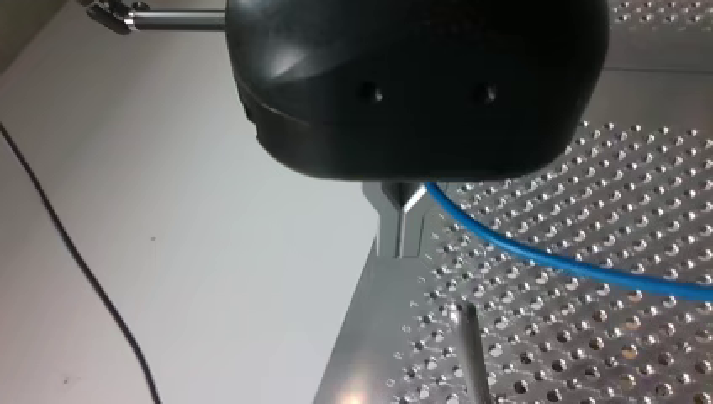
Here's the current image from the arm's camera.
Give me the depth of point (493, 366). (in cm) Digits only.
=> 34.1
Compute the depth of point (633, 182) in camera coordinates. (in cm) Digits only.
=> 39.2
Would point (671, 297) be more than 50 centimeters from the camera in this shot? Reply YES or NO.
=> NO
